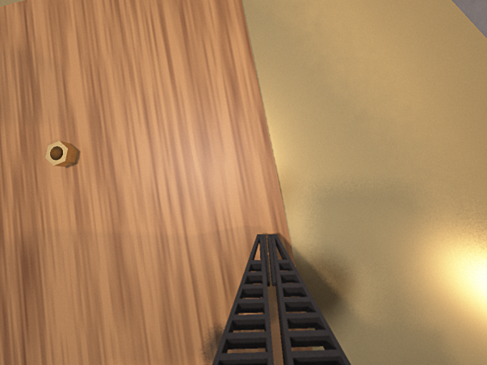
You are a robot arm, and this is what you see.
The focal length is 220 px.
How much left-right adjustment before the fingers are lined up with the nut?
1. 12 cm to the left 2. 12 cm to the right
1. 12 cm to the left

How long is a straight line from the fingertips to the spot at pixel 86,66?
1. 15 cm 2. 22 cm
1. 15 cm

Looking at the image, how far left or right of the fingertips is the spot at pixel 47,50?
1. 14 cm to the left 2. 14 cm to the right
1. 14 cm to the left

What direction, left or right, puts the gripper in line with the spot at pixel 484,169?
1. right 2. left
1. right

